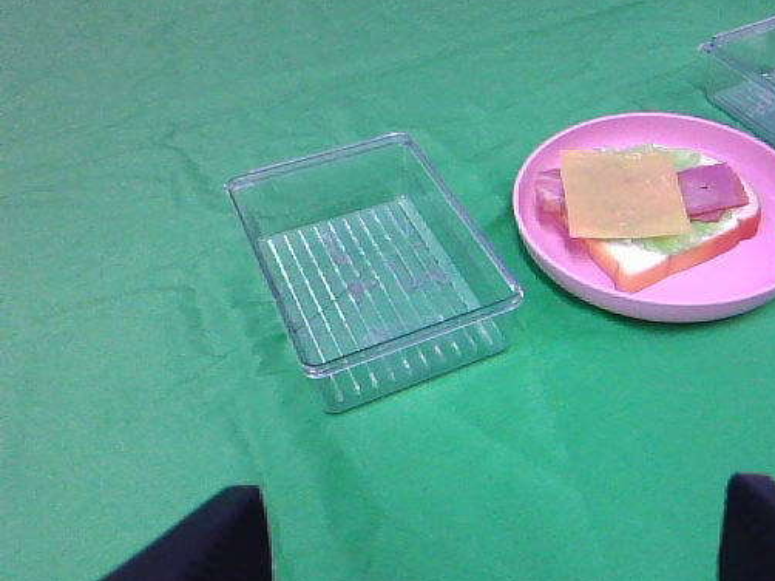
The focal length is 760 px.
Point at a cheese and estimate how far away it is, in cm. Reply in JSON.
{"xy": [622, 195], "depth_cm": 52.7}
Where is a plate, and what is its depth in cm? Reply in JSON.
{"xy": [746, 277], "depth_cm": 51.4}
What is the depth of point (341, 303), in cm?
50.5
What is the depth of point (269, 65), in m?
0.715
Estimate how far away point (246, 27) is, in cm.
76.8
